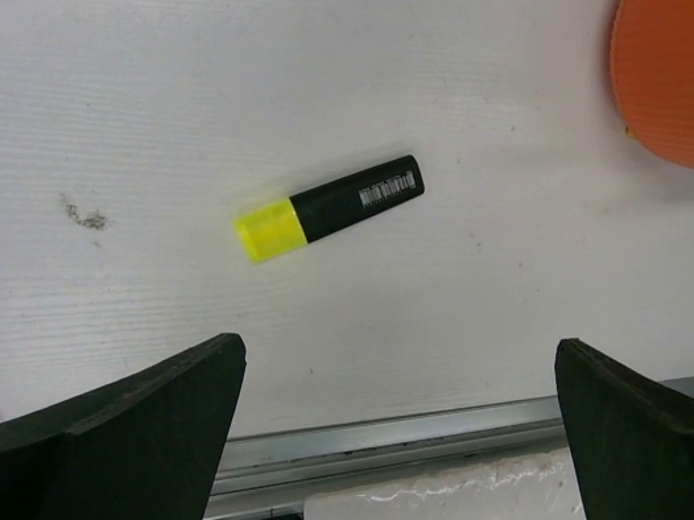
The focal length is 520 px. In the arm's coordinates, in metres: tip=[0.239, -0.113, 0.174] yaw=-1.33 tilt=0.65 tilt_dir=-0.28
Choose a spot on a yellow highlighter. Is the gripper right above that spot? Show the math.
Yellow highlighter: pixel (279, 228)
Where the gripper would land: (311, 237)
Gap right in the image ≈ -0.016 m
Gap up in the image ≈ 0.006 m
Image right, in the arm's axes = (cos(yaw), sin(yaw)) = (cos(-1.33), sin(-1.33)) = (0.238, -0.971)
Image up, in the arm's axes = (-sin(yaw), cos(yaw)) = (0.971, 0.238)
Move = gap right * image right + gap up * image up = -0.016 * (0.238, -0.971) + 0.006 * (0.971, 0.238) = (0.002, 0.017) m
Goal = tip + move = (0.239, -0.113) + (0.002, 0.017) = (0.241, -0.096) m
Distance to move = sqrt(0.002^2 + 0.017^2) = 0.017 m
Lined up (within 0.02 m)? 0.017 < 0.02, so yes
